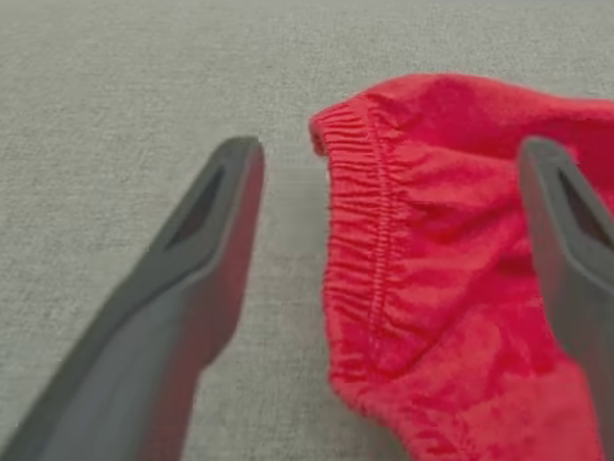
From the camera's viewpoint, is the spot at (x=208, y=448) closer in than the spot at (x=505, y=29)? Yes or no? Yes
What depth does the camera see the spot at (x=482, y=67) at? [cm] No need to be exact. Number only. 31
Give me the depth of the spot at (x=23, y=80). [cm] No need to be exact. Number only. 34
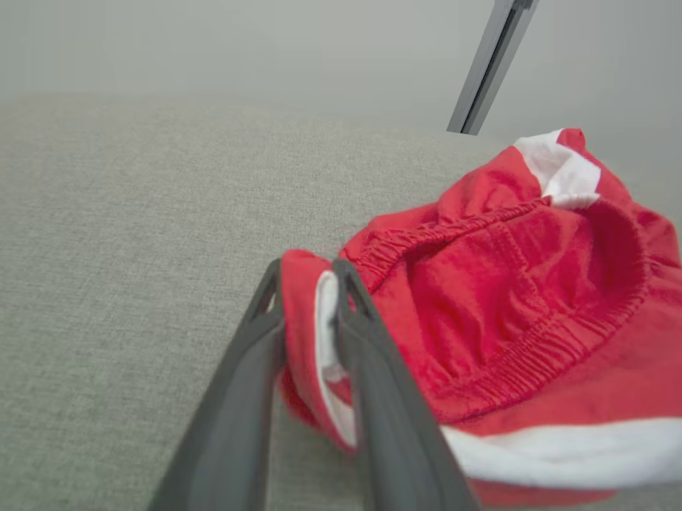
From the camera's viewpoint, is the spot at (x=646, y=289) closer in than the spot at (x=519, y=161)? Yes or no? Yes
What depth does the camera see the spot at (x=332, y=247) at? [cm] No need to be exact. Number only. 21
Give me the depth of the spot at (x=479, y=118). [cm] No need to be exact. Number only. 68
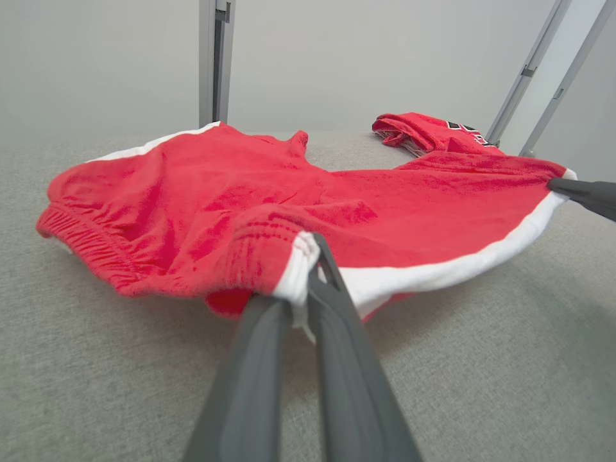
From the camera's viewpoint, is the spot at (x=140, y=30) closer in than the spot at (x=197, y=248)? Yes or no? No
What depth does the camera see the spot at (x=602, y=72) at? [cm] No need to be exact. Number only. 115
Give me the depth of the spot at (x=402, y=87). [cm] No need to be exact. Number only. 90
